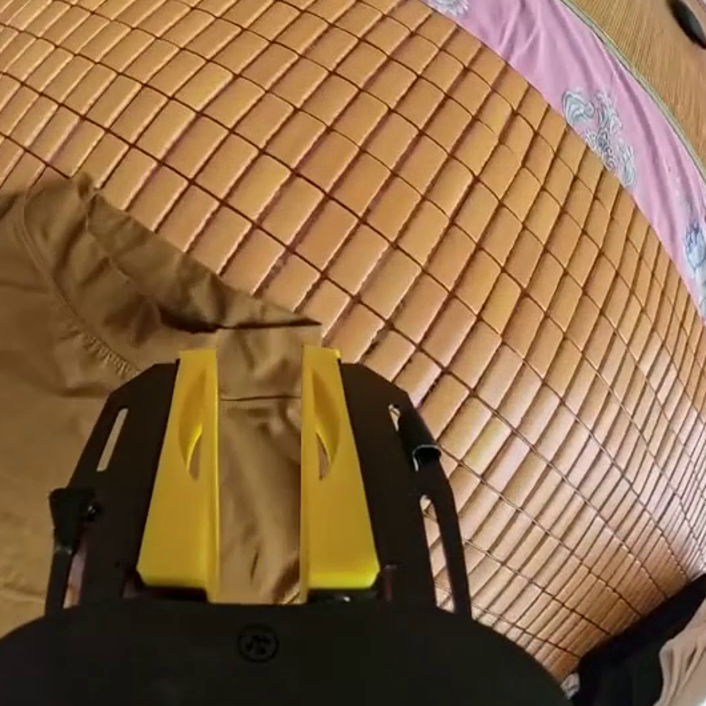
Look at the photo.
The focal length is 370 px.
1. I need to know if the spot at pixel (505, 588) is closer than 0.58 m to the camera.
Yes
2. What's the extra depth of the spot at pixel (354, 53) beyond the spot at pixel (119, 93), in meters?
0.038
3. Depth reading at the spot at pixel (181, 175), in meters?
0.194
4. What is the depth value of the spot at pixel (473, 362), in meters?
0.245
